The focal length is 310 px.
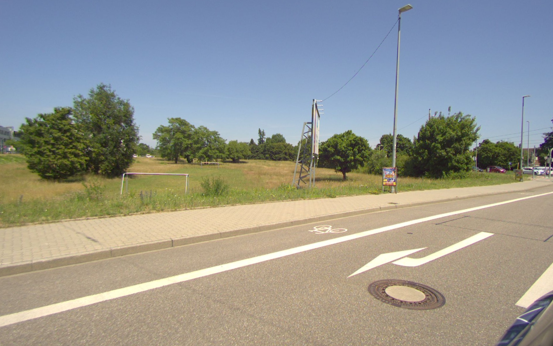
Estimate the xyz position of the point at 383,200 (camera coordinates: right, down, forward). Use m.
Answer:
(4.14, 1.00, 11.89)

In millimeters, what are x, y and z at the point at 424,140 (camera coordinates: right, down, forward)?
(24979, -5261, 51877)

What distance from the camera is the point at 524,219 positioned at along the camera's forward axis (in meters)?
8.78

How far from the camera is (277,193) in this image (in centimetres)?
1171

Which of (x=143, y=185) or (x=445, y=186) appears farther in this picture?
(x=143, y=185)

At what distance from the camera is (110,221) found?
6.77 m

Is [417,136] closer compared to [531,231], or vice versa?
[531,231]

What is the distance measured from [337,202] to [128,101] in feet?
155

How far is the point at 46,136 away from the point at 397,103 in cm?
3687

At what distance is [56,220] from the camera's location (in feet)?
21.8

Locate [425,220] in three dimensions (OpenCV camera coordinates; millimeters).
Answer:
(4029, 1224, 8369)

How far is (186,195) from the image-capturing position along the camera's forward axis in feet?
35.1

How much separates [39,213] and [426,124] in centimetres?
5627

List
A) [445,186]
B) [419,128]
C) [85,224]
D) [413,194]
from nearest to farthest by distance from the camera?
1. [85,224]
2. [413,194]
3. [445,186]
4. [419,128]

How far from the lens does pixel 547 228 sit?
7.57 metres

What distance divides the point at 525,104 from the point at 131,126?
50225 mm

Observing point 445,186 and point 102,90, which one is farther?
point 102,90

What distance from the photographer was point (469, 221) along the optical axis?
8.29m

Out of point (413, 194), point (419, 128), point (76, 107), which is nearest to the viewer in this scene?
point (413, 194)

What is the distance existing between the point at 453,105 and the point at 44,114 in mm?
58439

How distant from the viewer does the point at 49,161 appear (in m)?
35.1

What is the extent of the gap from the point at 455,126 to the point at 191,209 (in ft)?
169

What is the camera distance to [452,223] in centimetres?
801
